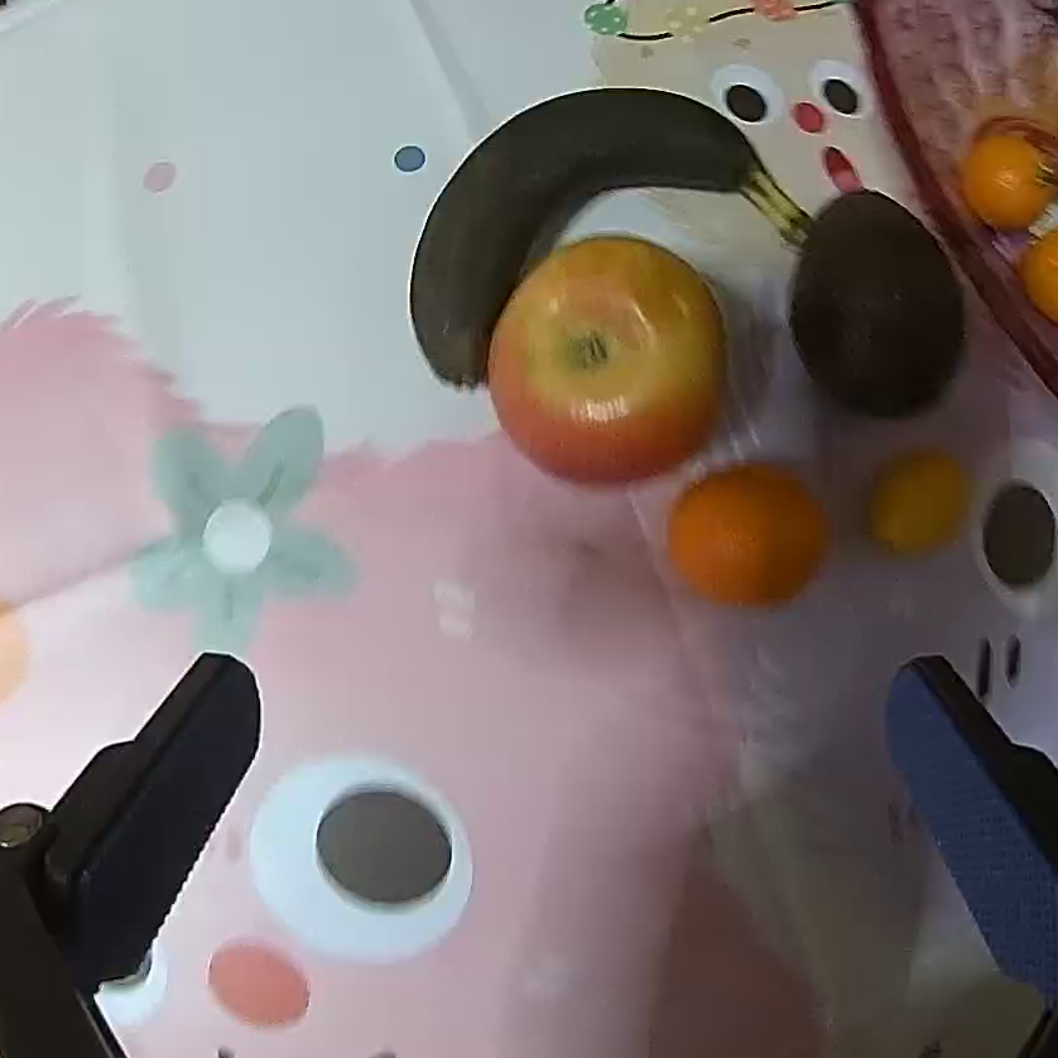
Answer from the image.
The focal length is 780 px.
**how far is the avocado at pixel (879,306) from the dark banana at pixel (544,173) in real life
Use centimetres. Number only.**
10.6

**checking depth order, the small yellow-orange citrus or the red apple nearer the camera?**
red apple

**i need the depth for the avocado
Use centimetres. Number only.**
20.6

